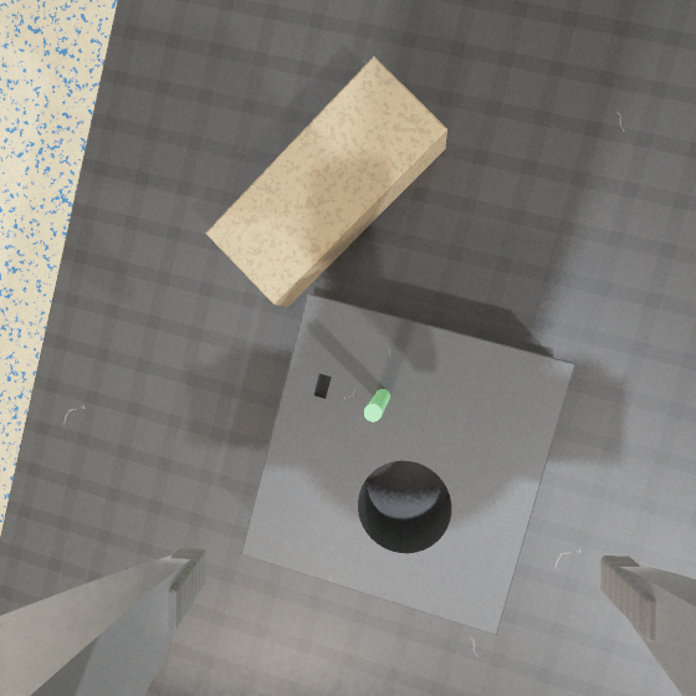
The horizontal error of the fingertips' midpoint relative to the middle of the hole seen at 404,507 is 1.0 centimetres.
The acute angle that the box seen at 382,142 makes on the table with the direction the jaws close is 45°.
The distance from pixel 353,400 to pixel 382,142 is 9.6 centimetres.
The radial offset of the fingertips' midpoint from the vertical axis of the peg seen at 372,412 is 3.2 centimetres.
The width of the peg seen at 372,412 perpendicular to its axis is 0.5 centimetres.
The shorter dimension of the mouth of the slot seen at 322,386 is 0.5 centimetres.
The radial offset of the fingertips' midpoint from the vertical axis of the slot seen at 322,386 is 4.7 centimetres.
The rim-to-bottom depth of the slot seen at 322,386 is 0.7 centimetres.
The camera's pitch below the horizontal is 82°.
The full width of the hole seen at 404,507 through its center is 3.4 centimetres.
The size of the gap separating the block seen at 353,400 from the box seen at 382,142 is 0.8 centimetres.
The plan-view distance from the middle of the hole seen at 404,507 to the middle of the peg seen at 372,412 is 4.1 centimetres.
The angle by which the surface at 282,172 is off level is 0°.
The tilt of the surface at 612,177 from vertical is 90°.
